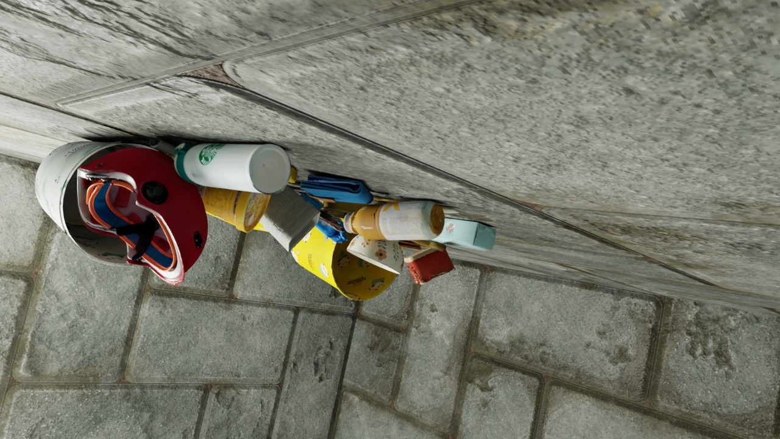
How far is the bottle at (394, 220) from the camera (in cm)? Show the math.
Opposite edges: (344, 221), (445, 219)
Real span parallel to the image plane ~ 18.0 cm
Apparent span = sqrt((445 - 344)**2 + (221 - 219)**2) = 101 px
Focal length ~ 560 px
Depth = focal length * real span / apparent span = 560 * 18.0 / 101 = 99.8 cm
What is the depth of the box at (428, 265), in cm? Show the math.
Opposite edges: (418, 240), (434, 278)
Real span parallel to the image plane ~ 9.0 cm
Apparent span = sqrt((434 - 418)**2 + (278 - 240)**2) = 41 px
Depth = focal length * real span / apparent span = 560 * 9.0 / 41 = 122.9 cm
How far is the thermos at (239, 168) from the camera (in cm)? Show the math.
Opposite edges: (175, 167), (291, 168)
Real span parallel to the image plane ~ 16.7 cm
Apparent span = sqrt((291 - 175)**2 + (168 - 167)**2) = 116 px
Depth = focal length * real span / apparent span = 560 * 16.7 / 116 = 80.6 cm
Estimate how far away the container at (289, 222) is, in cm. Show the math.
Opposite edges: (270, 195), (309, 231)
Real span parallel to the image plane ~ 10.6 cm
Apparent span = sqrt((309 - 270)**2 + (231 - 195)**2) = 53 px
Depth = focal length * real span / apparent span = 560 * 10.6 / 53 = 112.0 cm
